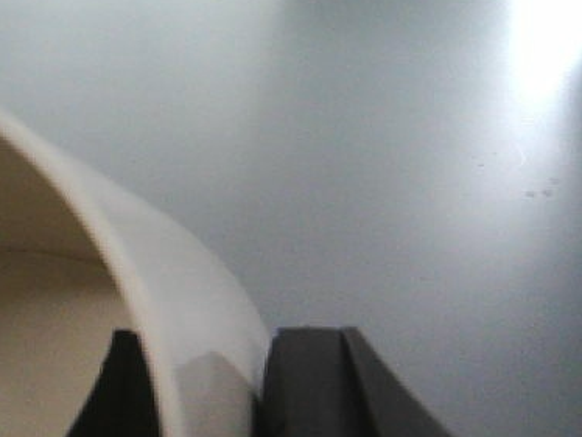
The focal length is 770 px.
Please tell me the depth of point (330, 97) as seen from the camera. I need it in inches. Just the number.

76.2

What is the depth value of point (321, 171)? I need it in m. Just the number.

1.716

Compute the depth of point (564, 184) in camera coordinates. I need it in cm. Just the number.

168.7

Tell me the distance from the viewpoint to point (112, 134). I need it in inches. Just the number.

71.6

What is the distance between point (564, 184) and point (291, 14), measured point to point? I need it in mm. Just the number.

961

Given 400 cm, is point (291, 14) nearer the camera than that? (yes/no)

Yes

